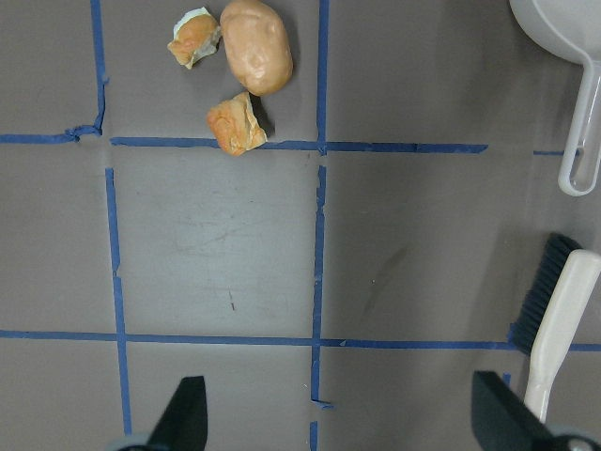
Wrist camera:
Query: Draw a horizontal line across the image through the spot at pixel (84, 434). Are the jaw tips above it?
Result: Yes.
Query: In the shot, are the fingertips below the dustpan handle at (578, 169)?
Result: Yes.
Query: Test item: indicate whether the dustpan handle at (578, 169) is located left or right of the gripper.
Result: Right.
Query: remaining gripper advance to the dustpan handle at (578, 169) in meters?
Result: Around 0.269 meters.
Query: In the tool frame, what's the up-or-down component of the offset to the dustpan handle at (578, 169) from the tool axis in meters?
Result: 0.083 meters up.
